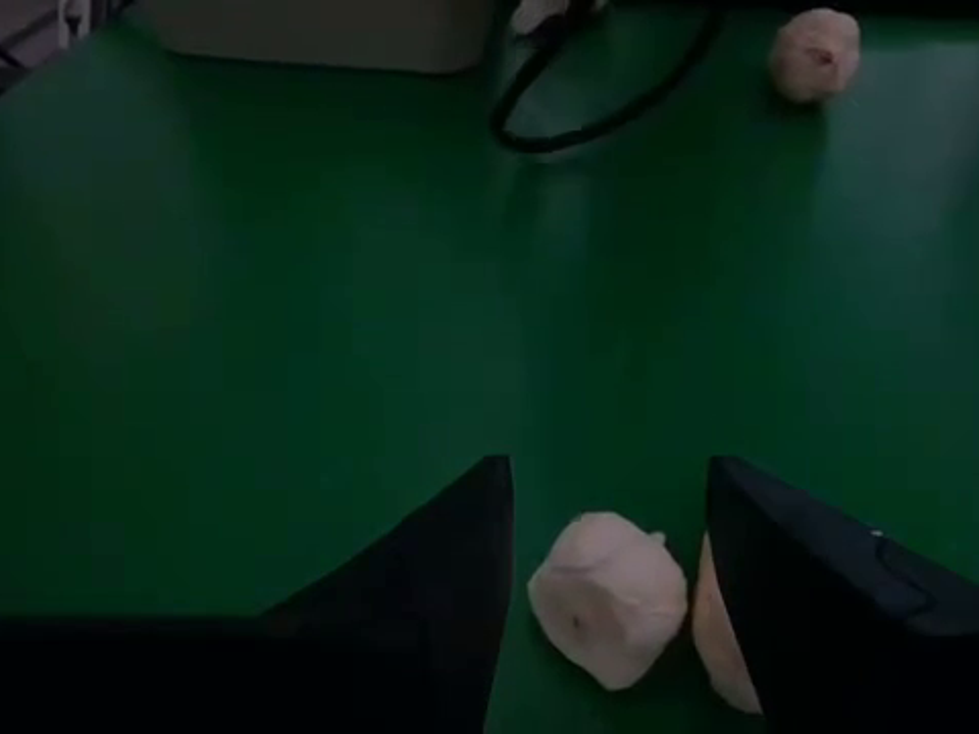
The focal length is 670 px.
To have my jaws aim straight at the garlic bulb seen at (x=606, y=598), which way in my camera view: up or down? Answer in JSON.
Answer:
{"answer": "down"}
